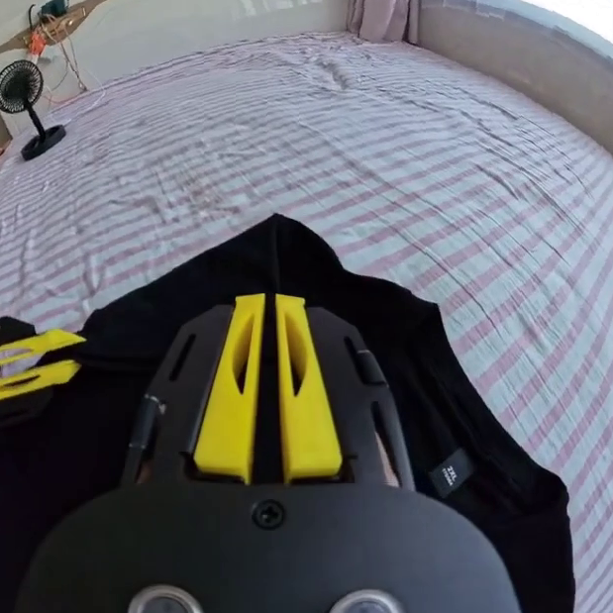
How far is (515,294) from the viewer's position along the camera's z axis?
1.039 ft

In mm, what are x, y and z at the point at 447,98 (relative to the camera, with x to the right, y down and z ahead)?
(504, -691, 724)

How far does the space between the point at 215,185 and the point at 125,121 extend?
2.054ft

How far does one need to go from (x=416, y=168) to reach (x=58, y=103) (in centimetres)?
177.5

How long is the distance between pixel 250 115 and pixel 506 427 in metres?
0.814

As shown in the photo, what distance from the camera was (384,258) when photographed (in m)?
0.352

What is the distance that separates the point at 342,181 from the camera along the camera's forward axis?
45.5 cm

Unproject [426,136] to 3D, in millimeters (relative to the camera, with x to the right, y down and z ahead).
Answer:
(292, -391, 550)

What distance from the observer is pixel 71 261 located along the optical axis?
36.1cm

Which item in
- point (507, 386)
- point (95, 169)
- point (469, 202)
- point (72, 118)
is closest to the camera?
point (507, 386)

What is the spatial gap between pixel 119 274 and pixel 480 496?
519mm

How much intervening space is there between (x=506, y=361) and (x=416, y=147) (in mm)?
473

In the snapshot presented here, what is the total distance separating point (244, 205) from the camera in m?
0.426

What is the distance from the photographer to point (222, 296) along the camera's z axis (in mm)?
294

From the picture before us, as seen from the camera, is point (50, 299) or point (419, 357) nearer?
point (419, 357)

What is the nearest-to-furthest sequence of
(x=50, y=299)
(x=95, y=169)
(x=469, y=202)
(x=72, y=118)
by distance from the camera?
(x=50, y=299)
(x=469, y=202)
(x=95, y=169)
(x=72, y=118)

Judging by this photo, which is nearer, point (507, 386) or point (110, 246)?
point (507, 386)

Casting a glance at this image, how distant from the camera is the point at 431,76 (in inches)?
34.98

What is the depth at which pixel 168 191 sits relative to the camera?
45.1 centimetres

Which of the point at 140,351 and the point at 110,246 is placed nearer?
the point at 140,351

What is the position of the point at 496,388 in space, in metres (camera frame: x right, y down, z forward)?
(0.206, 0.087, 0.254)

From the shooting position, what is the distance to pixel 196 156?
0.512 meters

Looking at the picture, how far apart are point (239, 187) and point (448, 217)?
1.158ft
